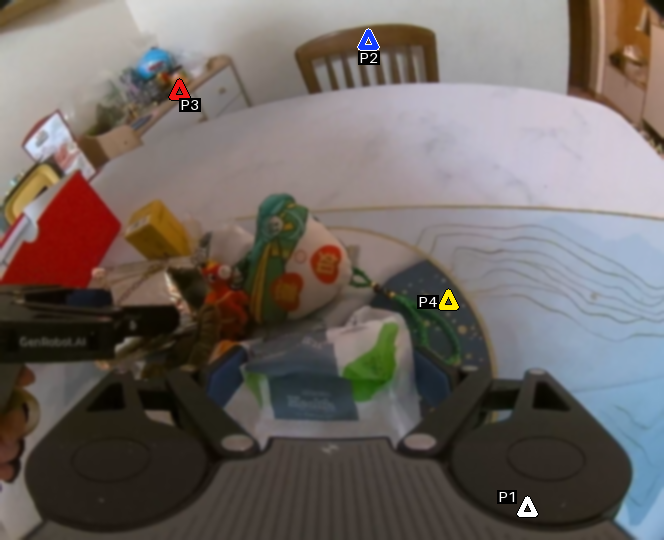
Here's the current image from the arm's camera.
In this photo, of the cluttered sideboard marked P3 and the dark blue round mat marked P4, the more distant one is the cluttered sideboard.
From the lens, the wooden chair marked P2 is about 74.3 cm away.
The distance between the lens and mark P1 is 3.3 cm.
